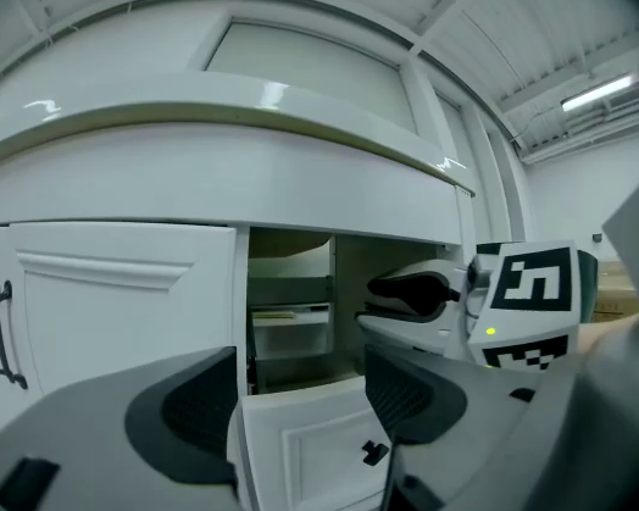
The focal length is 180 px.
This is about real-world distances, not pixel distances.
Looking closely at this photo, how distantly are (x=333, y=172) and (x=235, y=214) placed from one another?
3.64 inches

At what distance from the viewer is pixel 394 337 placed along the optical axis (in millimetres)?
154

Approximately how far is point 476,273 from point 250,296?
524 millimetres

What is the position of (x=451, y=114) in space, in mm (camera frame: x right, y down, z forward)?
(1432, -1494, 1460)

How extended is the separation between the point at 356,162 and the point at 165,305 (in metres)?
0.204

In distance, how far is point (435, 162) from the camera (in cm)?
21.1

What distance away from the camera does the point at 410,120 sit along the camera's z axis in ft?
3.788

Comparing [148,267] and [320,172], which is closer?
[148,267]

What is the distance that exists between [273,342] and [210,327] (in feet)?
1.624

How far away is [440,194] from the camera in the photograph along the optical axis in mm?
218

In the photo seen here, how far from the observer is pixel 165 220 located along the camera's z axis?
0.109 metres

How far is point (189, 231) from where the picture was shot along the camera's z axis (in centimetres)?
11.4

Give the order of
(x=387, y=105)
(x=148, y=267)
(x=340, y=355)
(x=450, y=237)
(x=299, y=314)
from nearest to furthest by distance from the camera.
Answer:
(x=148, y=267) → (x=450, y=237) → (x=340, y=355) → (x=299, y=314) → (x=387, y=105)

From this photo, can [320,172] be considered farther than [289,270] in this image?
No

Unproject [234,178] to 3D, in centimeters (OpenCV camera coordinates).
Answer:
(-6.4, -5.9, 12.7)

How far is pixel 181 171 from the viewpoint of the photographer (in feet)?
0.366

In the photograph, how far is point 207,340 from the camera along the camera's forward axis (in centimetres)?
11.4
